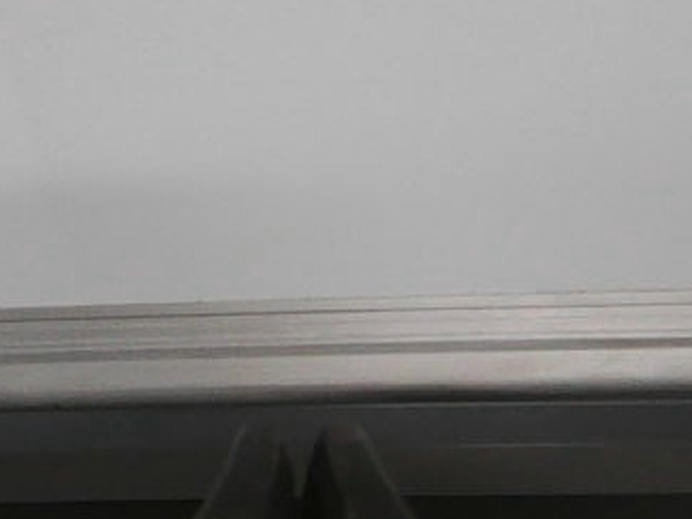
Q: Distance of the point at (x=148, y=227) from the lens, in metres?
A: 0.217 m
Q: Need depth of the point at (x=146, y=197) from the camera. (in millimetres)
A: 217 mm
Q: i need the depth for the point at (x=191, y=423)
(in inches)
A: 8.2 in
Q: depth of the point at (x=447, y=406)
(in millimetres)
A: 210 mm
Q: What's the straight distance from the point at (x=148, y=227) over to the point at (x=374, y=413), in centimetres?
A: 6.0 cm
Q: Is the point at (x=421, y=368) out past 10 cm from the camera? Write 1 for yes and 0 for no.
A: 1
